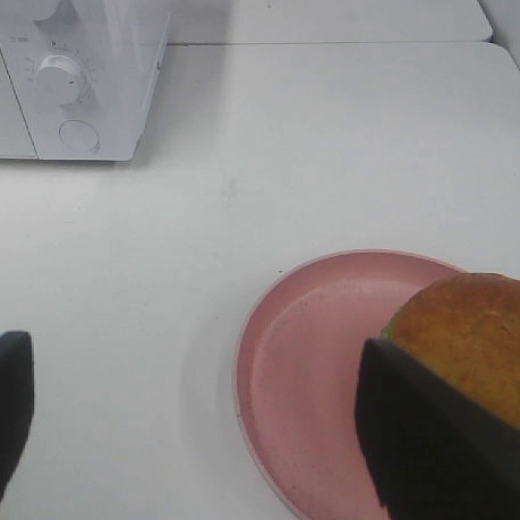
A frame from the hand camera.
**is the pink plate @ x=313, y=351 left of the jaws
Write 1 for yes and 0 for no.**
0

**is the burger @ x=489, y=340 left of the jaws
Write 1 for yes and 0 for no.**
0

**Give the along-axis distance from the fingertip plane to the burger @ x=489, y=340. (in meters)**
Looks like 0.135 m.

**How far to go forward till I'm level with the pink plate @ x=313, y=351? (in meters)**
Estimated 0.231 m.

